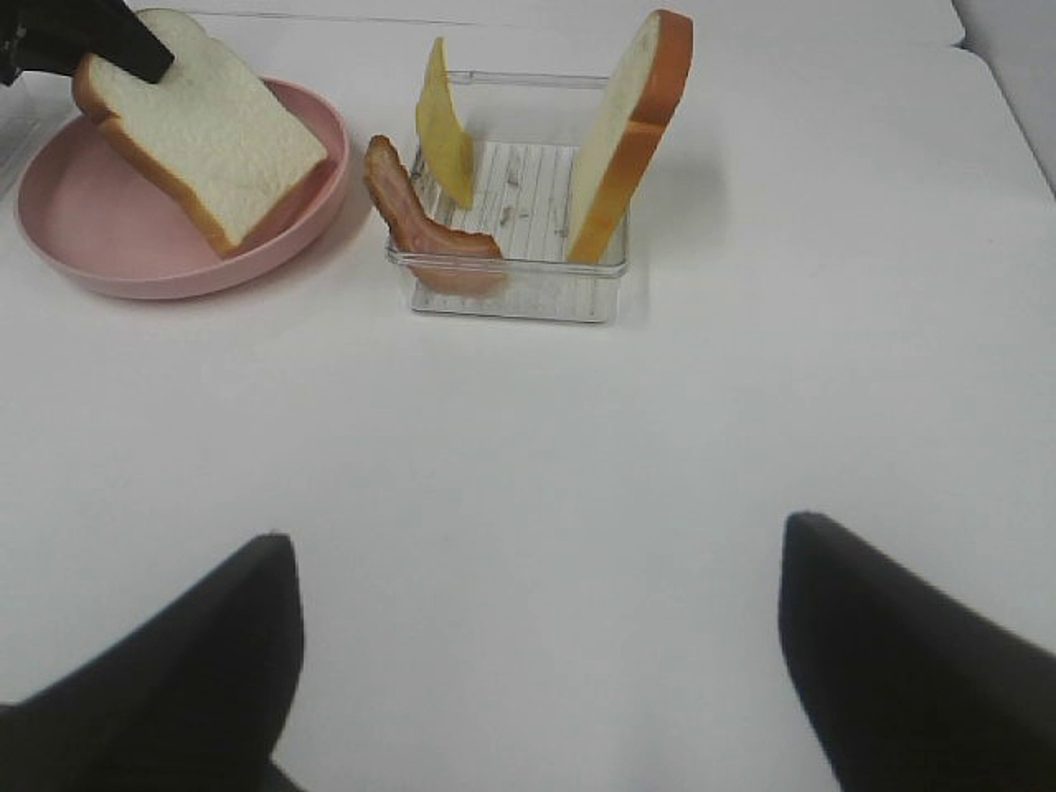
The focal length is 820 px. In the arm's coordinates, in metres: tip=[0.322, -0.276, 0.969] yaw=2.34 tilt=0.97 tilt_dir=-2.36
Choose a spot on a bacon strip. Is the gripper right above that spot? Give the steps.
Bacon strip: pixel (416, 231)
Spot straight below the gripper: below the image
Offset right in the image ≈ -0.058 m
Offset up in the image ≈ 0.278 m
Image right, in the arm's axes = (cos(yaw), sin(yaw)) = (cos(2.34), sin(2.34)) = (-0.696, 0.718)
Image up, in the arm's axes = (-sin(yaw), cos(yaw)) = (-0.718, -0.696)
Move = offset right × image right + offset up × image up = -0.058 × (-0.696, 0.718) + 0.278 × (-0.718, -0.696) = (-0.159, -0.235) m
Goal = tip + move = (0.322, -0.276) + (-0.159, -0.235) = (0.163, -0.511) m
Length of the move = √((-0.159)² + (-0.235)²) = 0.284 m
Lined up (within 0.02 m)? 0.284 ≥ 0.02, so no
